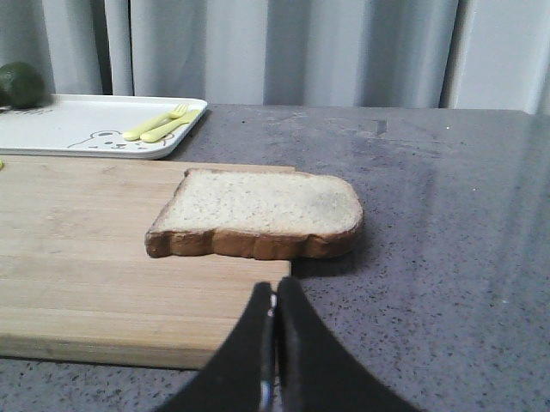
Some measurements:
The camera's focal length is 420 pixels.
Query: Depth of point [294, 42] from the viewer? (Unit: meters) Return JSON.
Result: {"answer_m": 0.709}
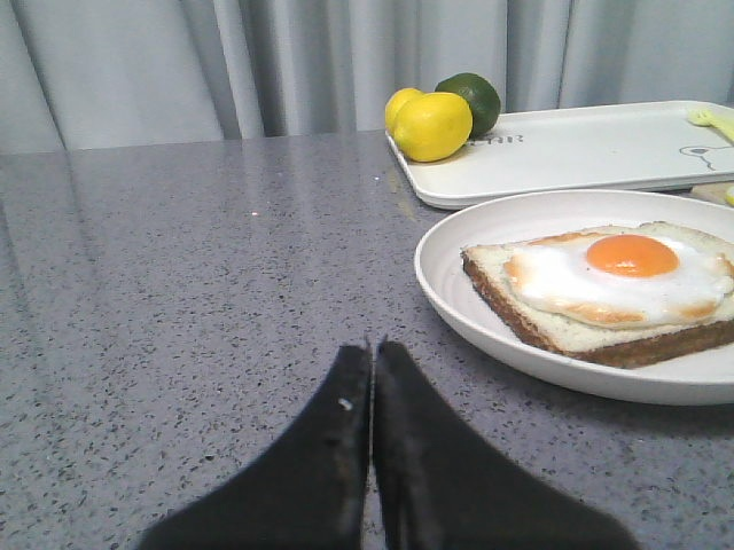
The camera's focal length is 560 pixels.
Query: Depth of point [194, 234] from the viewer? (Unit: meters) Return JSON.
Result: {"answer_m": 0.415}
